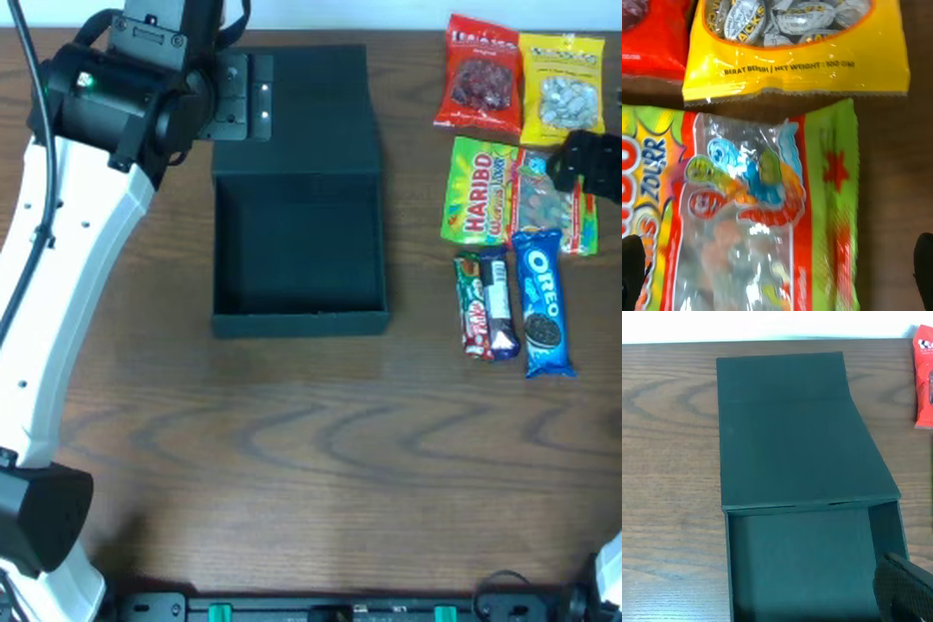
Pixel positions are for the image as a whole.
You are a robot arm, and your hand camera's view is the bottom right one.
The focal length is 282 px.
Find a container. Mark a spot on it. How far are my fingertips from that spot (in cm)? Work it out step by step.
Where the fingertips would meet: pixel (740, 566), depth ≈ 9.5 cm
Container: pixel (802, 459), depth ≈ 34.7 cm
Forward = object depth − fingertip depth = 34.7 − 9.5 = 25.2 cm
Right of the fingertips ≈ 7.3 cm
Down from the fingertips ≈ -4.3 cm
Straight-line distance = √(forward² + right² + down²) = √(25.2² + 7.3² + (-4.3)²) = 26.6 cm
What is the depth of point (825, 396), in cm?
42.5
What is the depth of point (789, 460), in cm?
34.6
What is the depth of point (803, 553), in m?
0.372
